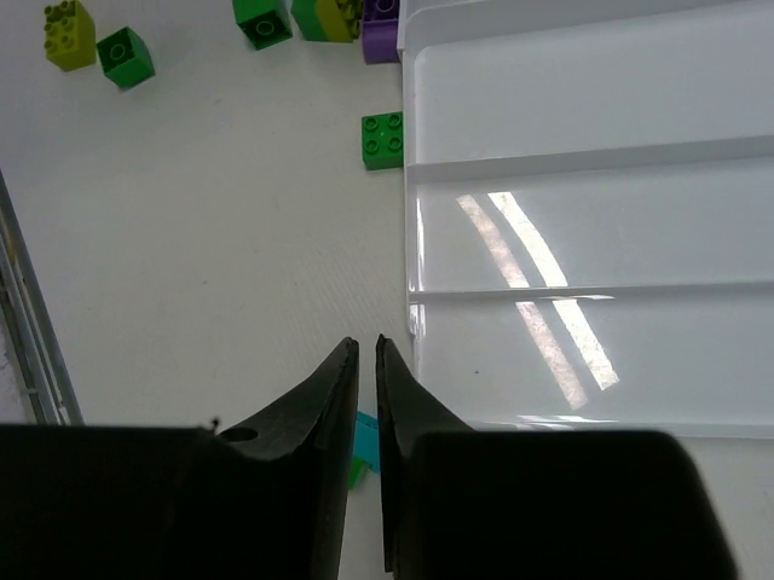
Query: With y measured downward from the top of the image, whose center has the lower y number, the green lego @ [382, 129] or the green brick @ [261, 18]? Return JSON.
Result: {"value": "the green brick"}
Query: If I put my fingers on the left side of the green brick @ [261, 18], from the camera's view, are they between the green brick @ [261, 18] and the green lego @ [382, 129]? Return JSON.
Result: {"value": "no"}
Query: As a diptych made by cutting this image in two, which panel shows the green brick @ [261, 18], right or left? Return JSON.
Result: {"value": "left"}
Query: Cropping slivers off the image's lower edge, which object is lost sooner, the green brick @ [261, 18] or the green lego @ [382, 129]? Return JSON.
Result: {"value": "the green lego"}
